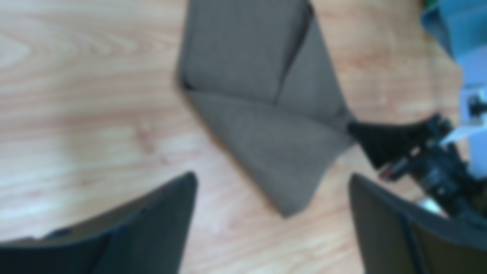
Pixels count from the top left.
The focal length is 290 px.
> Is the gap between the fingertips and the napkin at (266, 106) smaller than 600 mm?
yes
